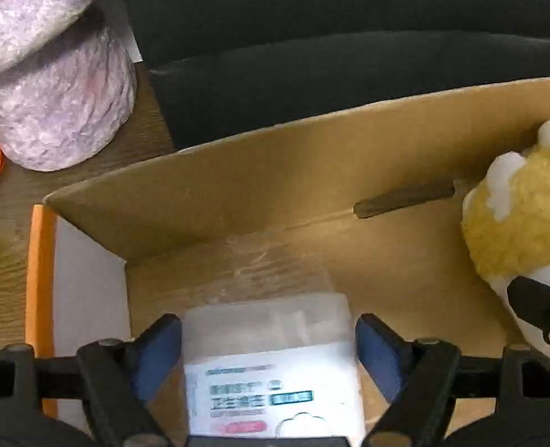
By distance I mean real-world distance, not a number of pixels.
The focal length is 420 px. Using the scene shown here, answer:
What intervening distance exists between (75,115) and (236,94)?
95 mm

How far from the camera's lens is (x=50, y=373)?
85 mm

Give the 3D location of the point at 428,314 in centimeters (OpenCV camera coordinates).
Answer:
(7.1, 4.2, 18.2)

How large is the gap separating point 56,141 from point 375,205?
18.3 centimetres

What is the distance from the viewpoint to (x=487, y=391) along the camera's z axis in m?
0.086

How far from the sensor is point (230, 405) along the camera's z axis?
0.133 meters

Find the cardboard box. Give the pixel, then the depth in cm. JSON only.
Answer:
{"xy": [217, 192], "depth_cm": 17.6}

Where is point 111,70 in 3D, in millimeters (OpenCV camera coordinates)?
(-96, -89, 221)

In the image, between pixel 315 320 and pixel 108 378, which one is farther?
pixel 315 320

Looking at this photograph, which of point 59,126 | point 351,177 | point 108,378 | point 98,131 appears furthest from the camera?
point 98,131

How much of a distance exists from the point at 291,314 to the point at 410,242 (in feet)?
0.278

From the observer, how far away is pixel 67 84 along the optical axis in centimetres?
19.8

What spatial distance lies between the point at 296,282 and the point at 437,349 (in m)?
0.103

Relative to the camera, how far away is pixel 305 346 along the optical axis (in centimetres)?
13.9

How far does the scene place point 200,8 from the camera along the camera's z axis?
162 mm

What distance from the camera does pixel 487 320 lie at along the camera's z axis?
177 millimetres

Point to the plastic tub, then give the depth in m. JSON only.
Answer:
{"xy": [271, 382], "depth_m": 0.134}

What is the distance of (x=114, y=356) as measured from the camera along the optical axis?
0.096 meters

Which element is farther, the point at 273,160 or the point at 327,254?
the point at 327,254
